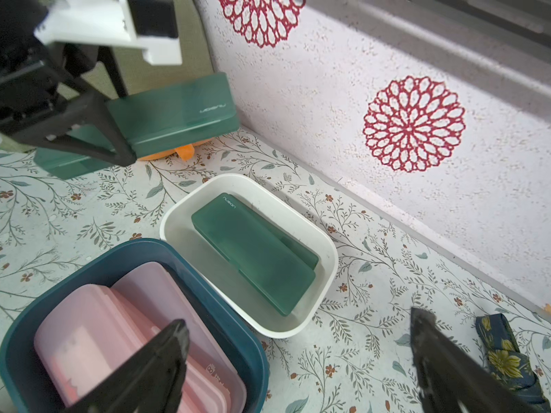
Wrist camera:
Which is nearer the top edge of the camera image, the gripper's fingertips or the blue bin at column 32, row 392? The gripper's fingertips are closer to the top edge than the blue bin at column 32, row 392.
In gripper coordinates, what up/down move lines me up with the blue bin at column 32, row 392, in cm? Move the gripper 16.0cm down.
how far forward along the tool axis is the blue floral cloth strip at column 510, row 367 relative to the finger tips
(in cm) Roughly 13.8cm ahead of the tips.
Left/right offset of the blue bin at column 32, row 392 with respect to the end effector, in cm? It's 25.4cm to the left.
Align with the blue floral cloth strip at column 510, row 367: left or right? I'm going with right.
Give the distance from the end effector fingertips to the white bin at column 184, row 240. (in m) My estimate: 0.333m.
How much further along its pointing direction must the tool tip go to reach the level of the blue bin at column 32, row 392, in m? Around 0.056m to go.
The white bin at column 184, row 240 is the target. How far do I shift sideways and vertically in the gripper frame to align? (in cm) It's 18.9cm to the left and 12.9cm down.
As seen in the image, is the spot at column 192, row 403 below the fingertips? Yes.
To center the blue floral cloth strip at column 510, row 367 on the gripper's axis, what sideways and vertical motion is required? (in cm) You'd move 30.2cm to the right and 26.0cm down.
